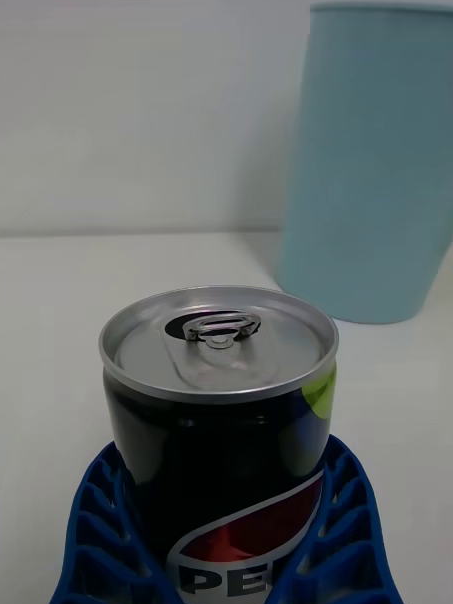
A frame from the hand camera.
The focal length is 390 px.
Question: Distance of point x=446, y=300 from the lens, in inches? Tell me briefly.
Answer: Point x=446, y=300 sits 15.4 in from the camera.

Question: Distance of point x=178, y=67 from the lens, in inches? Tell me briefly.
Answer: Point x=178, y=67 sits 15.1 in from the camera.

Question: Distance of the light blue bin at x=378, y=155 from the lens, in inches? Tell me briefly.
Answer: The light blue bin at x=378, y=155 sits 10.6 in from the camera.

